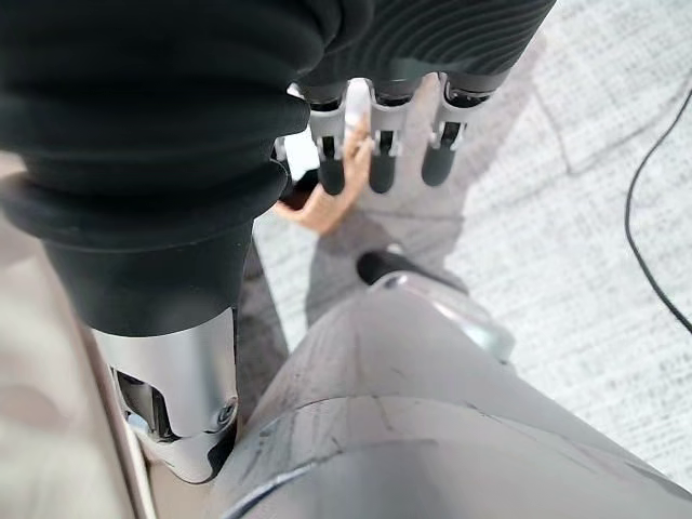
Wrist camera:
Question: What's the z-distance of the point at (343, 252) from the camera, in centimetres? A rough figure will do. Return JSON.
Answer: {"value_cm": 62}

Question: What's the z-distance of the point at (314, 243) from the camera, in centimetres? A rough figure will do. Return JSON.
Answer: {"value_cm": 64}

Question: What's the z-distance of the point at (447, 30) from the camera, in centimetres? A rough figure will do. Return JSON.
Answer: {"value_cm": 9}

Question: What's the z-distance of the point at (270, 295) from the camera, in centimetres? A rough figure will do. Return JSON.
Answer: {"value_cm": 66}

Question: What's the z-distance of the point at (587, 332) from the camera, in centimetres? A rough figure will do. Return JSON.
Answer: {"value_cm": 51}

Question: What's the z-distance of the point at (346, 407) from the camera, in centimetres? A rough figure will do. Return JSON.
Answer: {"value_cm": 13}

